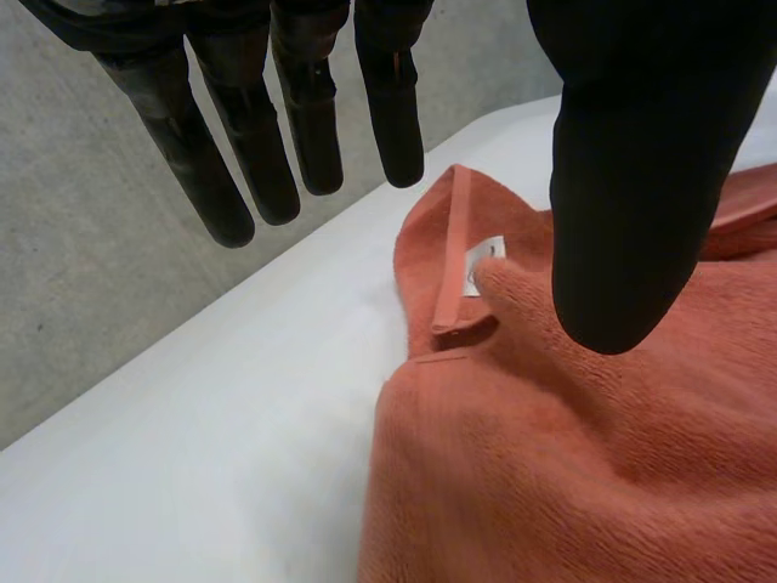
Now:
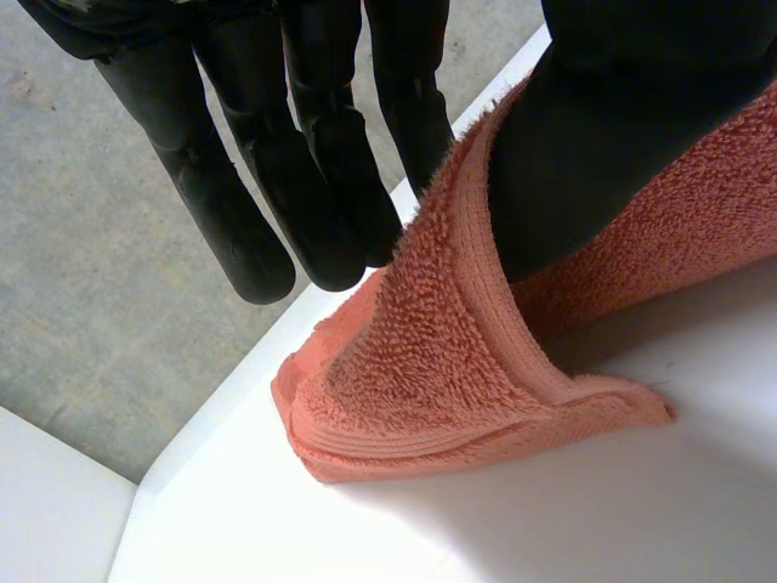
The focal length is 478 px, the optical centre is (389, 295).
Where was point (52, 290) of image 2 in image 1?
out of view
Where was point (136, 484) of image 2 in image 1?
out of view
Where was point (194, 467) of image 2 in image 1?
out of view
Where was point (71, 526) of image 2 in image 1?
out of view
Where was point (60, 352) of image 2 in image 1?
out of view
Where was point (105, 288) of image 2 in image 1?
out of view
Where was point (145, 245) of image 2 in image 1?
out of view
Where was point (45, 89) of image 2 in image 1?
out of view
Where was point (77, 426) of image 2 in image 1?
out of view
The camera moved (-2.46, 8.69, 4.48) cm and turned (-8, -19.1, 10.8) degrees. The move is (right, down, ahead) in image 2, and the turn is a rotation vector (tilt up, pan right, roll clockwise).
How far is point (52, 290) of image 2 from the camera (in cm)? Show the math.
In image 1: out of view, so can't triangulate
Depth by eye ≈ 59.1 cm
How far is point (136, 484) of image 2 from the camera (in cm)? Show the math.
In image 1: out of view, so can't triangulate
Depth by eye ≈ 64.9 cm
